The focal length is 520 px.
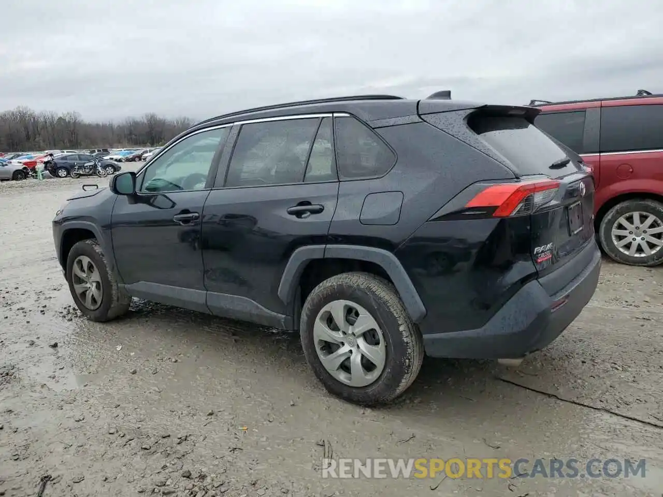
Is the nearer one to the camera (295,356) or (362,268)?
(362,268)

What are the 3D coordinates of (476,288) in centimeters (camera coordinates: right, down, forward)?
(73, 20, 264)

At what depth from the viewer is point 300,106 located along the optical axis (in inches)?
137

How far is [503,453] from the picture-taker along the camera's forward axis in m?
2.66

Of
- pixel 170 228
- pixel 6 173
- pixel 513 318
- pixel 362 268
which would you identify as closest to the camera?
pixel 513 318

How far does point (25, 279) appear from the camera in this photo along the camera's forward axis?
6.61 metres

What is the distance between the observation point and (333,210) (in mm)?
3057

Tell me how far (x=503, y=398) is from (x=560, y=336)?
1.17 meters

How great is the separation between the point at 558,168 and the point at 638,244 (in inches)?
135

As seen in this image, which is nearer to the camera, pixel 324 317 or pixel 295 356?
pixel 324 317

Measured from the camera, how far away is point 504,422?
2943 mm

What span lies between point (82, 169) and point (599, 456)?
37.0 metres

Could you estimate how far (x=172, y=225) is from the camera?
12.9ft

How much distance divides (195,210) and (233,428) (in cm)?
158

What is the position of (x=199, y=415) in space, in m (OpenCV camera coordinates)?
(-0.80, 1.01, 3.14)

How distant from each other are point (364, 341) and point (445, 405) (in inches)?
26.0

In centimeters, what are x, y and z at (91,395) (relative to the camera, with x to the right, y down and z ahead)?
(-159, 97, 345)

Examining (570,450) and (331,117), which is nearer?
(570,450)

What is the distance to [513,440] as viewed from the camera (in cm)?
276

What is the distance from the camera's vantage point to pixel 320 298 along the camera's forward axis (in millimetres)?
3137

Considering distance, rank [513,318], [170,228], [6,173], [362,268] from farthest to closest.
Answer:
1. [6,173]
2. [170,228]
3. [362,268]
4. [513,318]

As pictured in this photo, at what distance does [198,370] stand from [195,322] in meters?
1.08

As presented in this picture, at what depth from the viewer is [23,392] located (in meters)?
3.54
